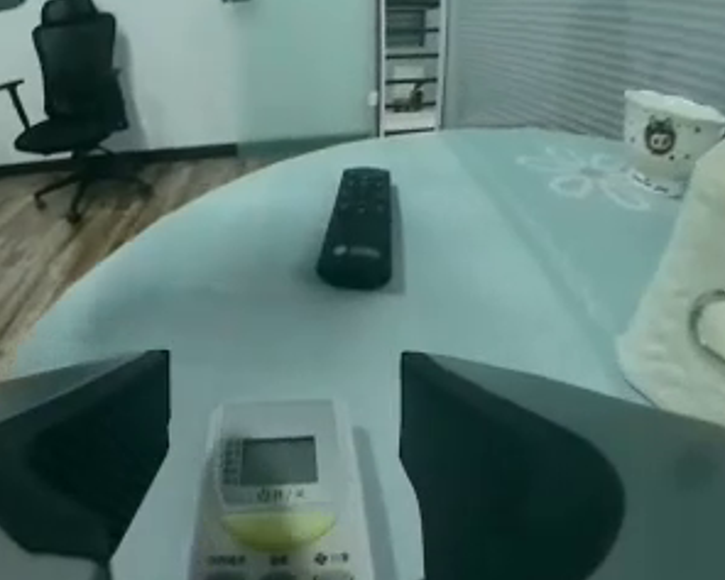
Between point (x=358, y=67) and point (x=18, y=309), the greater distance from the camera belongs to point (x=358, y=67).
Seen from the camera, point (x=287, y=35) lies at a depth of 1.7 meters.
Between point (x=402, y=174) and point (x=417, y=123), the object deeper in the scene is point (x=417, y=123).
